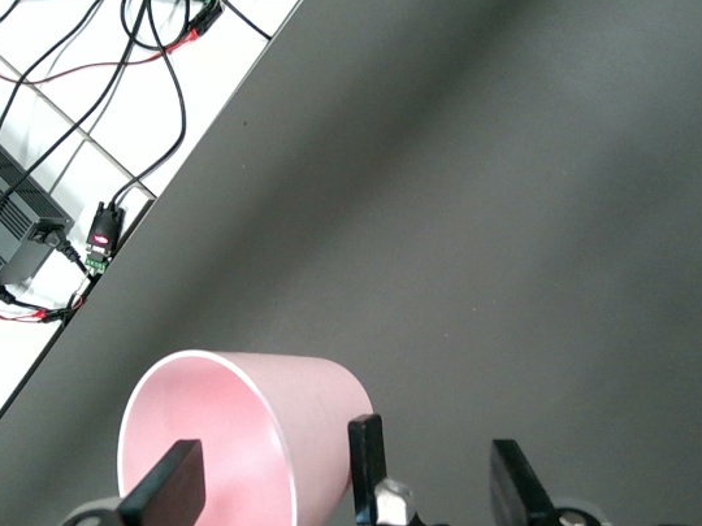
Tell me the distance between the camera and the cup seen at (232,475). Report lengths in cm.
23.1
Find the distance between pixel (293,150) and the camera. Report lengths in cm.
58.8
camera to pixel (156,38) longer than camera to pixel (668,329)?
yes
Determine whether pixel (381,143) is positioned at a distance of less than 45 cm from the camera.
no
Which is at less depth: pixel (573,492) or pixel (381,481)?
pixel (381,481)
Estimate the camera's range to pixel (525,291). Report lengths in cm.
53.6
